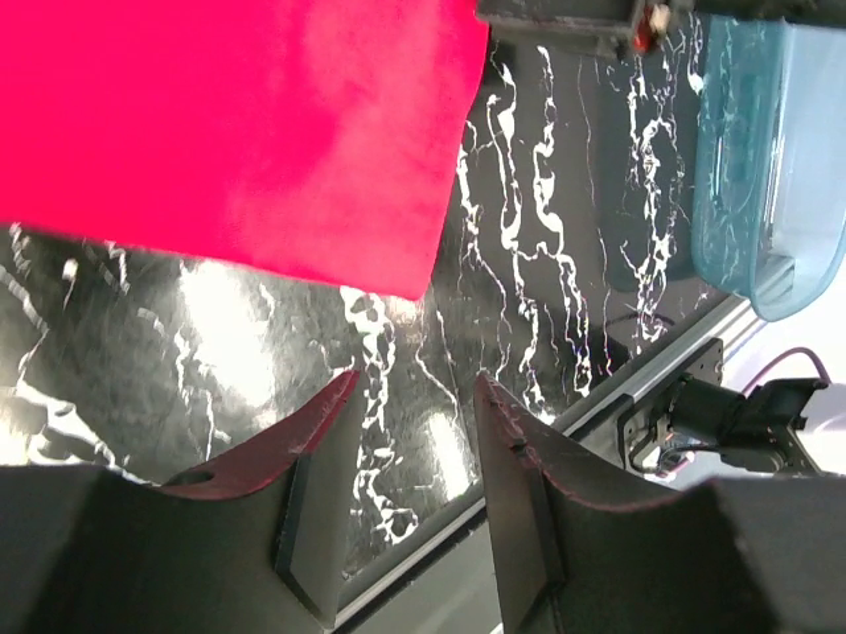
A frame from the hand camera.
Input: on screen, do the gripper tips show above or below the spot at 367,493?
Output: Above.
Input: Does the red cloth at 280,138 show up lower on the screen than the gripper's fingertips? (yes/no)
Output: No.
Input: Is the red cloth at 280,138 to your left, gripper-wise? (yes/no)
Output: Yes.
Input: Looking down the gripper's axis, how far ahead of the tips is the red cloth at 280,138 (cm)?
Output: Around 12.6 cm.
